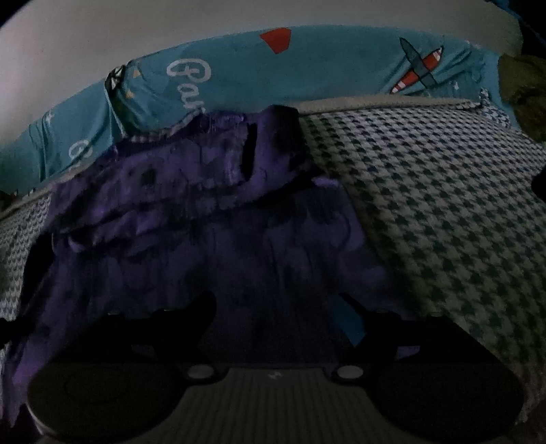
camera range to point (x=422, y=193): 0.250 m
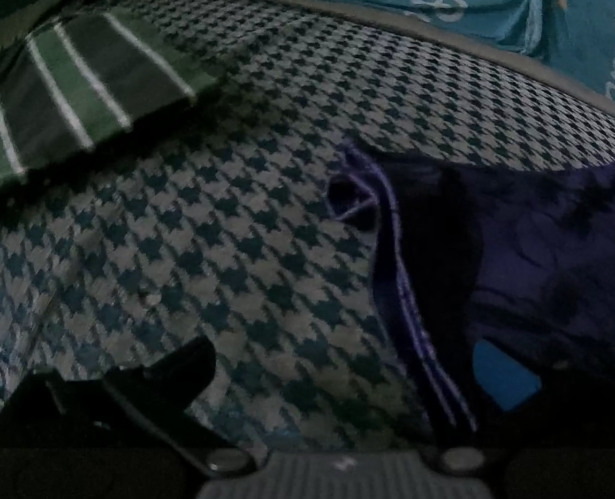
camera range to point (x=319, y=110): 0.296 m
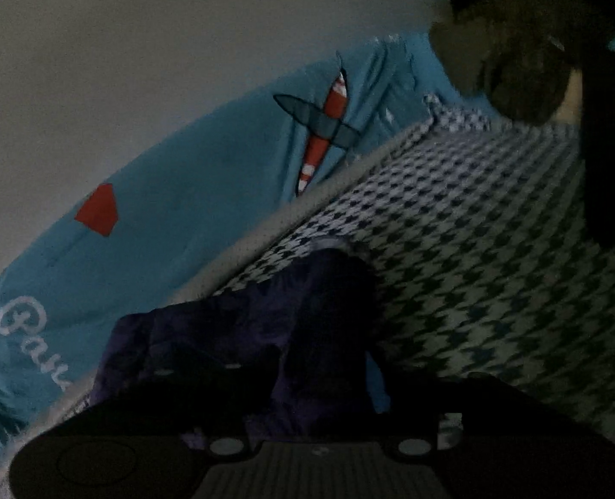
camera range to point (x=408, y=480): 0.042 m
